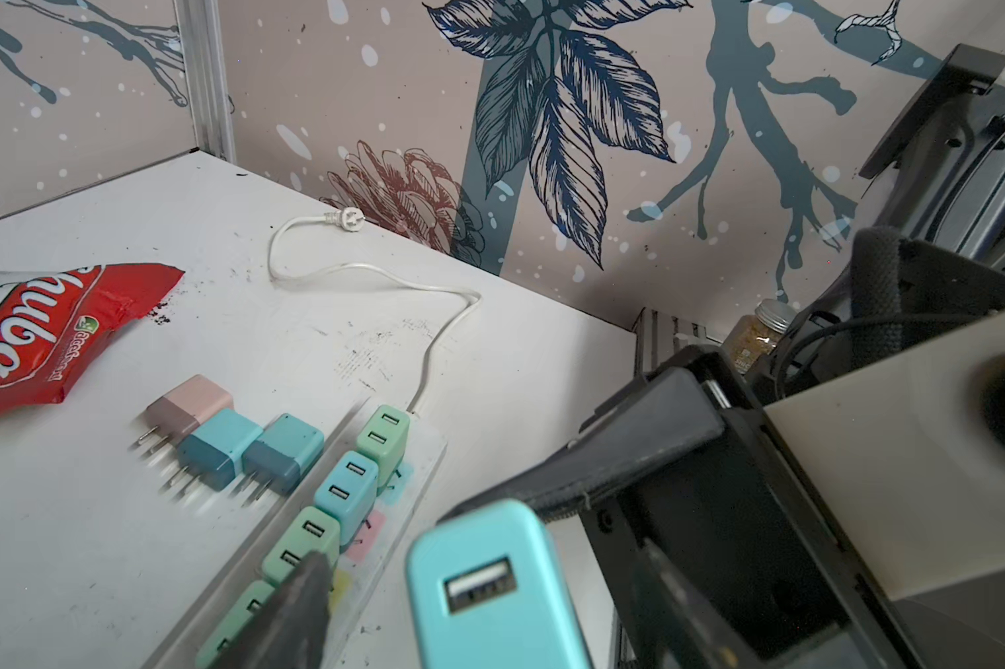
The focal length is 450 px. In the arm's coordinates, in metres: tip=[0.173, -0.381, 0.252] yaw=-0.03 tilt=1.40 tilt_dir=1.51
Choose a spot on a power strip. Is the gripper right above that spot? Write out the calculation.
Power strip: at (426, 470)
Going straight down, the gripper lands at: (474, 571)
Offset right in the image: about 0.004 m
Offset up in the image: about 0.167 m
Image right, in the arm's axes = (cos(yaw), sin(yaw)) = (cos(-0.03), sin(-0.03)) = (1.000, -0.030)
Image up, in the arm's axes = (-sin(yaw), cos(yaw)) = (0.030, 1.000)
Move = offset right * image right + offset up * image up = 0.004 * (1.000, -0.030) + 0.167 * (0.030, 1.000) = (0.009, 0.167) m
Goal = tip + move = (0.173, -0.381) + (0.009, 0.167) = (0.182, -0.214) m
Length of the move = sqrt(0.009^2 + 0.167^2) = 0.167 m
Lined up (within 0.02 m)? 0.167 >= 0.02, so no
